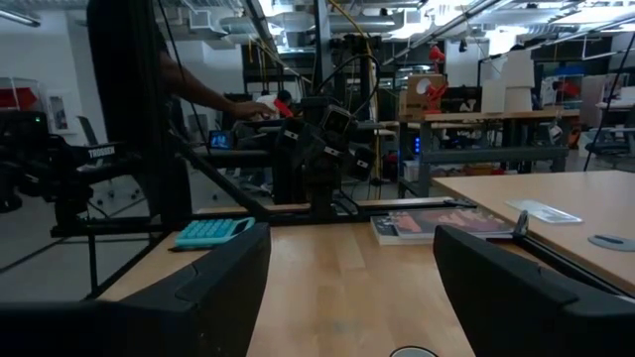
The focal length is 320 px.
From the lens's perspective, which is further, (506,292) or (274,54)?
(274,54)

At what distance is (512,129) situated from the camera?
2843 mm

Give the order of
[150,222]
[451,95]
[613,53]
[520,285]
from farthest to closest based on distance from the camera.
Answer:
1. [613,53]
2. [451,95]
3. [150,222]
4. [520,285]

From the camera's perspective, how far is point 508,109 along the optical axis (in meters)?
2.472

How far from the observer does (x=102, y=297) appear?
49.0 cm

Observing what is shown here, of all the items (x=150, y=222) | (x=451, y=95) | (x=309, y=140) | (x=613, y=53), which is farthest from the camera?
(x=613, y=53)

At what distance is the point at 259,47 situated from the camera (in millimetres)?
5253

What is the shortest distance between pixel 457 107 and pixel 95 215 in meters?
2.655

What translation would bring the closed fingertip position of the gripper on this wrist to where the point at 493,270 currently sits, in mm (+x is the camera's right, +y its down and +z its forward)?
(30, 2, -35)

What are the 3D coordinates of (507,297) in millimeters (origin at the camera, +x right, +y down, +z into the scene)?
(41, 26, 70)

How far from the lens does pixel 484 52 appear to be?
5.472 m

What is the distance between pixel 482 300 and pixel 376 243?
588 mm

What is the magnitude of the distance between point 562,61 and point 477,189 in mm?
5954

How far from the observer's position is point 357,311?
440mm

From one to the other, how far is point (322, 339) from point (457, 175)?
8.827 ft

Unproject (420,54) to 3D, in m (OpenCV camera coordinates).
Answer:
(1.748, -2.194, 5.588)

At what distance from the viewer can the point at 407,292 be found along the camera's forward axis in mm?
483

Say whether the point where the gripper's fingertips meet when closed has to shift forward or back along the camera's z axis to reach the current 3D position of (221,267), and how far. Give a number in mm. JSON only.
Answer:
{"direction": "back", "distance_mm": 36}

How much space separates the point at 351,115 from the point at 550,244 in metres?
0.473

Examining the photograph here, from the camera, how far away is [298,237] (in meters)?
0.710

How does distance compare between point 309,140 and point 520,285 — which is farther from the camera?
point 309,140

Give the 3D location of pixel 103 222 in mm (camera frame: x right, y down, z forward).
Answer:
(-544, 107, 805)

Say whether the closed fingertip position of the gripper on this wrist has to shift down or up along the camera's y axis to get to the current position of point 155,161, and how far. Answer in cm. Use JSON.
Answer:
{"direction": "up", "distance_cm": 6.2}

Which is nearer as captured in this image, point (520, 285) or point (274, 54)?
point (520, 285)

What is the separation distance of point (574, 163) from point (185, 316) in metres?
3.599

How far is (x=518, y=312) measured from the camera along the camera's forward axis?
0.219 feet

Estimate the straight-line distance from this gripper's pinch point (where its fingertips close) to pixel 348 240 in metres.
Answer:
0.581
